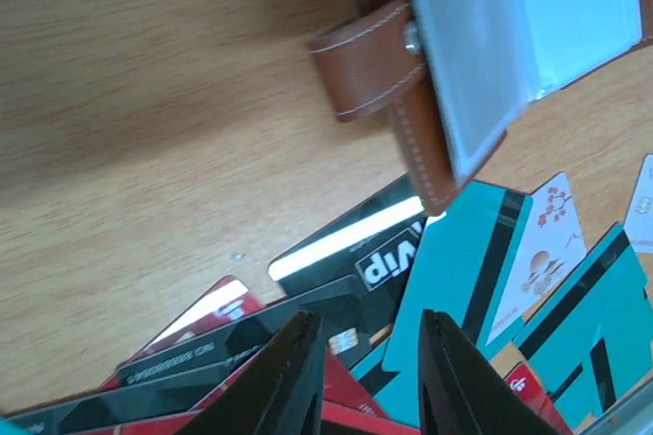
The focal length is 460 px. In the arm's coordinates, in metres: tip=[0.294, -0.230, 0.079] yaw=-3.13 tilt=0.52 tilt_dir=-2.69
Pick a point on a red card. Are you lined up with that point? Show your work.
Red card: pixel (524, 383)
Spot straight below the gripper: (278, 230)
Error right in the picture: about 0.125 m
Error up in the picture: about -0.104 m
Picture right, in the arm's axes = (cos(yaw), sin(yaw)) = (cos(-3.13), sin(-3.13)) = (-1.000, -0.012)
Picture up, in the arm's axes = (-sin(yaw), cos(yaw)) = (0.012, -1.000)
Move = error right * picture right + error up * picture up = 0.125 * (-1.000, -0.012) + (-0.104) * (0.012, -1.000) = (-0.126, 0.102) m
Target = tip + move = (0.294, -0.230) + (-0.126, 0.102) = (0.168, -0.128) m
Distance to move = sqrt((-0.126)^2 + 0.102^2) = 0.162 m
Lined up (within 0.02 m)? 0.162 >= 0.02, so no
